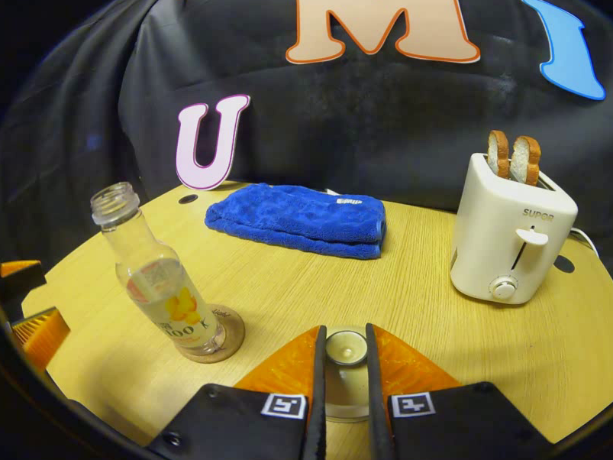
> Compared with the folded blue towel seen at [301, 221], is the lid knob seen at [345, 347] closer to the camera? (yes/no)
yes
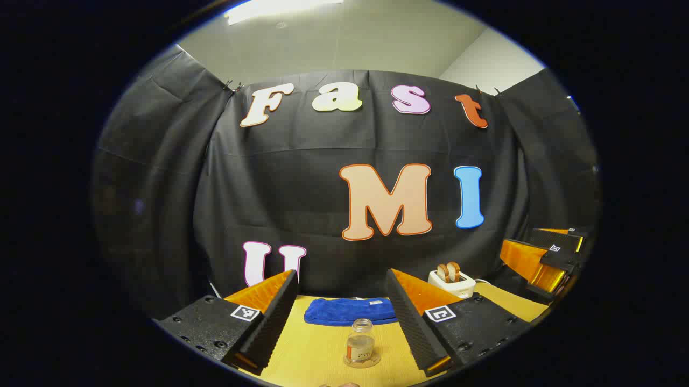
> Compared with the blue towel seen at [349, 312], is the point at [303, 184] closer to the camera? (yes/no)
no
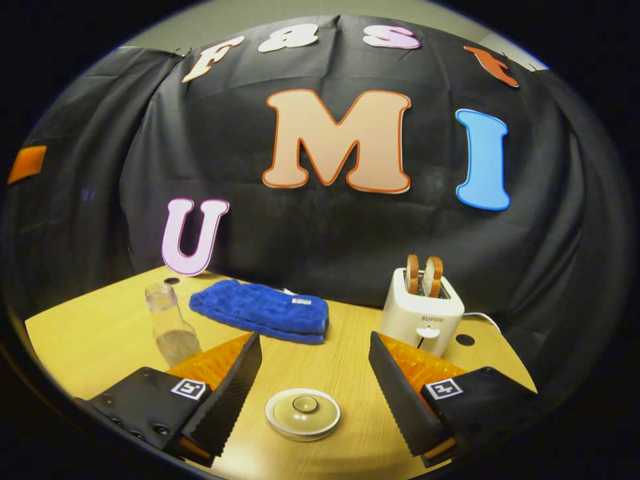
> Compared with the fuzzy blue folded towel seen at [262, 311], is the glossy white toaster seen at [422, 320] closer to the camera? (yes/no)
yes
